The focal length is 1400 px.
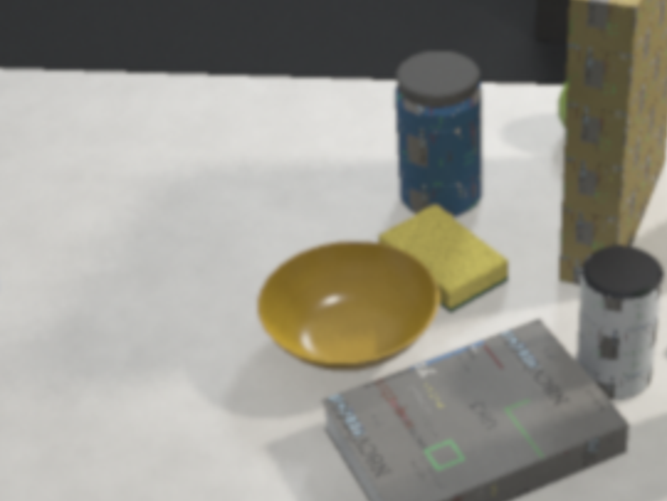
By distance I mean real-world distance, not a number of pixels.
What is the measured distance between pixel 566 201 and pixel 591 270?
0.126m

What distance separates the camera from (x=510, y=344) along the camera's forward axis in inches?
46.18

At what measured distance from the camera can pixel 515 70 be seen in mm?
2663

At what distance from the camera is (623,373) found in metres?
1.136

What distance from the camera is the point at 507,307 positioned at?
1260mm

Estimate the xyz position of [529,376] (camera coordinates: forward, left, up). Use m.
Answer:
(1.142, -0.162, -0.104)

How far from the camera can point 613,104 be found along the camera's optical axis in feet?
3.729

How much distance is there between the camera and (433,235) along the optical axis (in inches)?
51.33

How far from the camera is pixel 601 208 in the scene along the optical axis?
1208 millimetres

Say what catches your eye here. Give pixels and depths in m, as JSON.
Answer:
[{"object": "bowl", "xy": [349, 304], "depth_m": 1.272}]

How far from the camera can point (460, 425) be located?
1106 mm

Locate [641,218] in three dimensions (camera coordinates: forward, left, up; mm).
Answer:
(1326, -294, 31)
